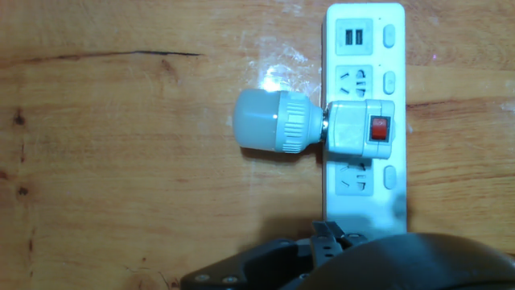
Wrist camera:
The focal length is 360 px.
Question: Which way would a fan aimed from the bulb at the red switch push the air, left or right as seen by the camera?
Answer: Right.

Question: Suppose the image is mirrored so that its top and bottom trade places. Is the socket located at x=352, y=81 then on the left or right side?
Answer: Right.

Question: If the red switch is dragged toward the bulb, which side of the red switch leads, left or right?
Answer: Left.

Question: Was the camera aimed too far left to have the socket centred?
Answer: Yes.

